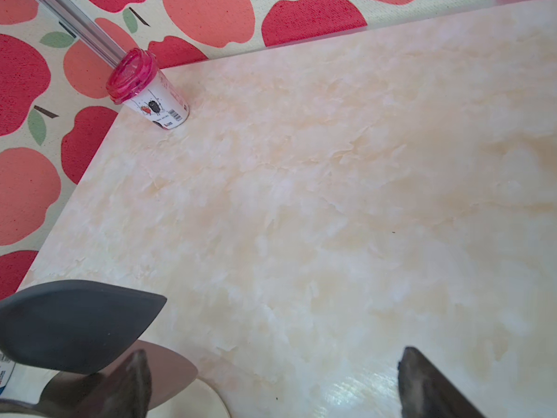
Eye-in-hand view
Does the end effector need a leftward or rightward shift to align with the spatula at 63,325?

left

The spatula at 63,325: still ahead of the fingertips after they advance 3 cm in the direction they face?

Yes

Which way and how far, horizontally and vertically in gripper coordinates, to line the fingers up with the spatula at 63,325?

Left: 12.1 cm, then down: 6.0 cm

